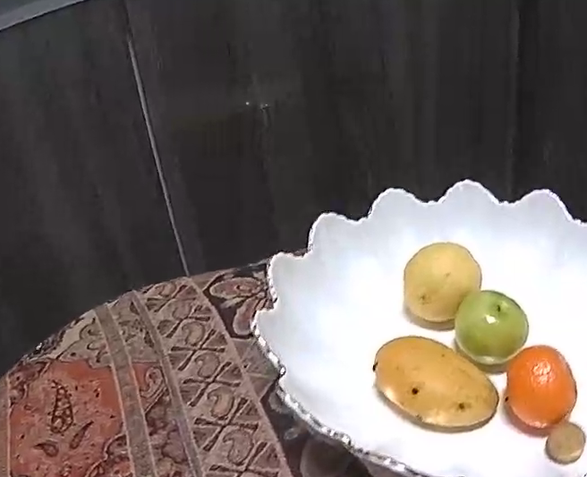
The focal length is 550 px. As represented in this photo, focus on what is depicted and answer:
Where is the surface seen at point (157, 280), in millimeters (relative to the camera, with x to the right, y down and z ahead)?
(-147, 41, 585)

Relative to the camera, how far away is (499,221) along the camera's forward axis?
41.4 cm

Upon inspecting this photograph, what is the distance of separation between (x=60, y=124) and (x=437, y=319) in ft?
1.229

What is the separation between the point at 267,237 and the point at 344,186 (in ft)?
0.343

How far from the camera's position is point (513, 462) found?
264 millimetres

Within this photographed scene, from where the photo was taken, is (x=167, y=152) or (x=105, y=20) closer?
(x=105, y=20)

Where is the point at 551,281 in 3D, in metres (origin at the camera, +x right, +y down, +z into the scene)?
(0.194, 0.025, 0.384)

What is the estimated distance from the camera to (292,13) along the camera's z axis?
20.54 inches

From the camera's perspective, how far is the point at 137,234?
1.825 ft

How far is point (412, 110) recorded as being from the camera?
0.619m

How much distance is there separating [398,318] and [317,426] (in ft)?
0.511

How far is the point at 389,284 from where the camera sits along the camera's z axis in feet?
1.318

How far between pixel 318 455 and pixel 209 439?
0.070 meters

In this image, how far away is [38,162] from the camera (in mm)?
483

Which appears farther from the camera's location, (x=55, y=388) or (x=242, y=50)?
(x=242, y=50)

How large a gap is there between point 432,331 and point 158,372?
0.651ft

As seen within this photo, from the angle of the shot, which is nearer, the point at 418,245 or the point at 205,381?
the point at 205,381

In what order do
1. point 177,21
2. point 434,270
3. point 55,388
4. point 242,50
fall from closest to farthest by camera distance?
point 434,270
point 55,388
point 177,21
point 242,50

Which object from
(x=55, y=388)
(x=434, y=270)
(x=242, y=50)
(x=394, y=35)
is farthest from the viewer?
(x=394, y=35)

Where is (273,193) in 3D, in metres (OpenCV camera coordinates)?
(-0.022, -0.049, 0.600)

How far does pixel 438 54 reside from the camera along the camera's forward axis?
0.600m

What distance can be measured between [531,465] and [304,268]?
0.642ft

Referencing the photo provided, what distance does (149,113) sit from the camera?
51.1 centimetres
